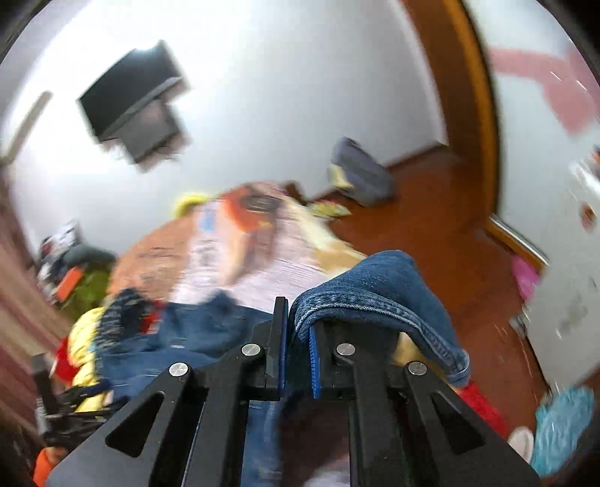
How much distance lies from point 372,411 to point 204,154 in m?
1.598

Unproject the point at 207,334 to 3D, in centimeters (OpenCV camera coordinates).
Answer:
(-14.1, 14.4, 34.9)

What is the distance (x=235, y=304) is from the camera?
41.5cm

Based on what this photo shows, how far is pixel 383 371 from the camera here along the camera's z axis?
6.6 cm

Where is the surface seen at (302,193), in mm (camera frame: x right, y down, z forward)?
(72, -404, 1674)

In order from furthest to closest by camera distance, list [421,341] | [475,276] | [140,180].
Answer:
[140,180] > [475,276] > [421,341]

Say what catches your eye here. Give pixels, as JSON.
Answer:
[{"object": "denim jacket", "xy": [375, 292]}]

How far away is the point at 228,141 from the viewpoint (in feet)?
4.461

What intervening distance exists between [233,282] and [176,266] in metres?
0.348

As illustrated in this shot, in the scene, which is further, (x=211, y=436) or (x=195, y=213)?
(x=195, y=213)

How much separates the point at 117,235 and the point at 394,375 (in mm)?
2040

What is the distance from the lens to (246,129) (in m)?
1.343

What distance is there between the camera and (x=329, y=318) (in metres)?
0.098

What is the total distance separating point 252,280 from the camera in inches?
18.71

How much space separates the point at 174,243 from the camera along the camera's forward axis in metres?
0.812

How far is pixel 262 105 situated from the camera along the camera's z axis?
127.6 centimetres

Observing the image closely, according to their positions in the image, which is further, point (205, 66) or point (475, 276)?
point (205, 66)

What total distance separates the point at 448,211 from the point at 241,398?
1419 mm
